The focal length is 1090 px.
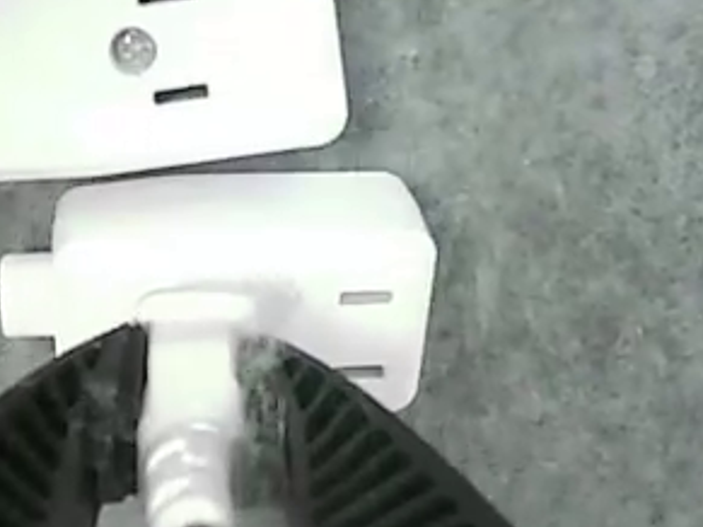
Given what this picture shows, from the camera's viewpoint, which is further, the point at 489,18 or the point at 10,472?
the point at 489,18

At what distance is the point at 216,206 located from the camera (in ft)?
0.457

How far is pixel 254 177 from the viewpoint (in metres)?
0.145

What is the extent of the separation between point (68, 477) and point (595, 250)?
0.087 m

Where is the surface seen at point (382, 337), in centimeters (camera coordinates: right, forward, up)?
(0.4, 14.7, -1.0)

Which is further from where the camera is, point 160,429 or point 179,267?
point 179,267

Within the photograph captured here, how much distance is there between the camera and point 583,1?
14.6 cm

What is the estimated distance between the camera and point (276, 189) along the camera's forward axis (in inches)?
5.64

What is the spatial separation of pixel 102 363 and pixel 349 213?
0.040m

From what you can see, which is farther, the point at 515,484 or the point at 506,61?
the point at 515,484

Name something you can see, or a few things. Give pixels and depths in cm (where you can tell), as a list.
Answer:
- white plug (182, 402)
- socket (337, 267): 13.9 cm

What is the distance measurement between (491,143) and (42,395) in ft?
0.231

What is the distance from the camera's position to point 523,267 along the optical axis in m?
0.158

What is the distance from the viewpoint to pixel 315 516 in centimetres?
9.8

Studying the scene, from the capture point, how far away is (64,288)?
0.445 feet

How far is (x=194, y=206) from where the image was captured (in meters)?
0.139

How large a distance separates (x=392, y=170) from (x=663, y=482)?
6.9cm

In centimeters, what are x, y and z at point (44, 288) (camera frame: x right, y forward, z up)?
(-3.9, 13.6, -0.3)
